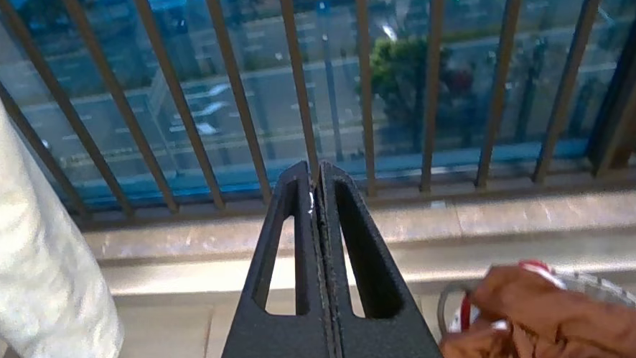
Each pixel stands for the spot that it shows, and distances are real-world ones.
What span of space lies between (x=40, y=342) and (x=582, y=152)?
4.009 ft

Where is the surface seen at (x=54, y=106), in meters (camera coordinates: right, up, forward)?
(-0.613, 0.168, 1.021)

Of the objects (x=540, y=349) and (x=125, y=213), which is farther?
(x=125, y=213)

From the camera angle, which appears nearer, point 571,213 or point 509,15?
point 509,15

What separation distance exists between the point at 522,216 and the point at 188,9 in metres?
0.893

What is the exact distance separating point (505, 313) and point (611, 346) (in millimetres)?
154

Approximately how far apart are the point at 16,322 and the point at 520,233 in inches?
41.94

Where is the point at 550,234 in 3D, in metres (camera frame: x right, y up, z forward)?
(0.541, -0.132, 1.159)

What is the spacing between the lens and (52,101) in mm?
1011

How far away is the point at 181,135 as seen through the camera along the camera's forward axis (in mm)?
1099

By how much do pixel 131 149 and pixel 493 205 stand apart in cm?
91.1

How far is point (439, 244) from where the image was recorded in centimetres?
119.7

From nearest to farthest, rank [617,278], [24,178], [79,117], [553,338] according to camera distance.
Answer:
[24,178] < [553,338] < [79,117] < [617,278]

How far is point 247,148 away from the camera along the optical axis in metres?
1.128

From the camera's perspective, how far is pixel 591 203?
1170 mm

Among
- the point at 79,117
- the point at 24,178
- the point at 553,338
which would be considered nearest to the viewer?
the point at 24,178

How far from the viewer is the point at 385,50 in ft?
3.107

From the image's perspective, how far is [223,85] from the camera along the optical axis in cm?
99.2

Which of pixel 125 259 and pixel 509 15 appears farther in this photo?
pixel 125 259

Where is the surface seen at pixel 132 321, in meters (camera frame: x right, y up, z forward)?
(-0.594, -0.451, 1.406)

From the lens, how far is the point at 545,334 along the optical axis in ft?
2.599

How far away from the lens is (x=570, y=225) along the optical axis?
1144mm

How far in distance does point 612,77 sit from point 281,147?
0.707 m
